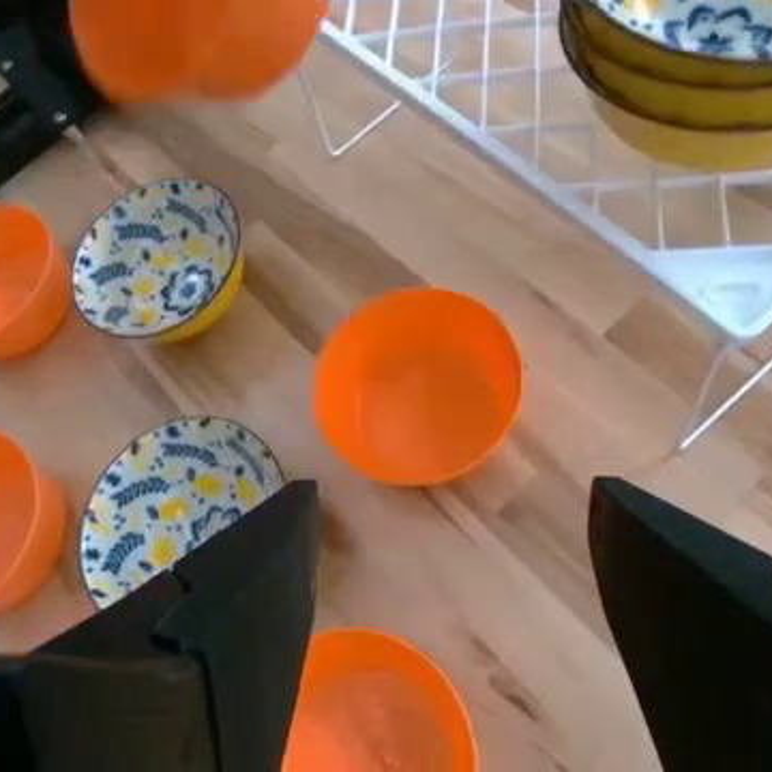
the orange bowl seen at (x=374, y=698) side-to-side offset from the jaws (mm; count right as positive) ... -23
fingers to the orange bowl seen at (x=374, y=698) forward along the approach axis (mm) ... 188
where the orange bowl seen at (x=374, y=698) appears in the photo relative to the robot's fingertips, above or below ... below
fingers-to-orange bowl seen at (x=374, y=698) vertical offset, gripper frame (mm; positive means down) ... 225
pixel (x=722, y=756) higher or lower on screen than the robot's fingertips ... lower
